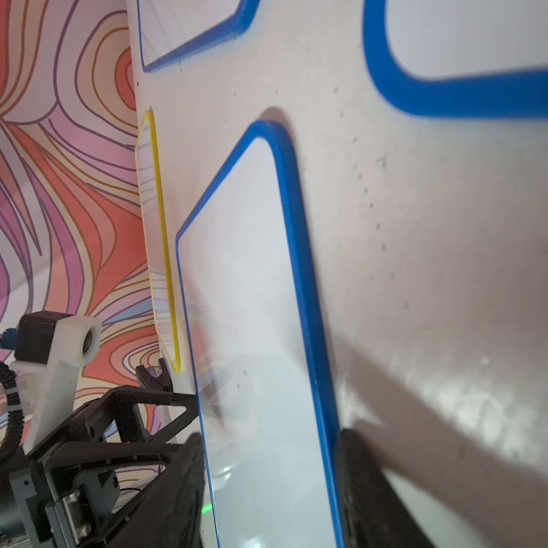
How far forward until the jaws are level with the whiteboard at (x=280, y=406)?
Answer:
Estimated 0.041 metres.
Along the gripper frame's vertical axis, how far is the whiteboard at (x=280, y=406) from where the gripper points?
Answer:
Move the gripper 0.029 metres down.
